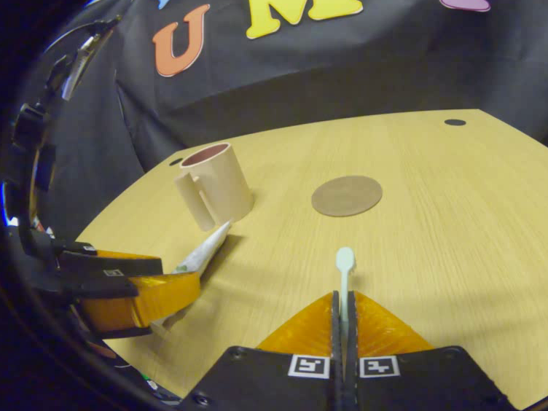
In this image, the depth of the surface at column 463, row 334 is roughly 9.1 cm.
The vector from the surface at column 463, row 334 to the surface at column 371, row 243 has a length of 12.4 cm.
Between the surface at column 417, row 130 and the surface at column 248, row 154, the more distant from the lens is the surface at column 248, row 154.
From the camera's viewpoint, the closer of the surface at column 248, row 127 and the surface at column 315, row 36 is the surface at column 315, row 36.
Straight-line distance, the surface at column 248, row 154 to the surface at column 315, row 36: 41.4 cm.
The surface at column 371, row 243 has a depth from the camera of 19.7 cm.
The estimated depth of the surface at column 451, row 231 from the camera is 16.6 cm.
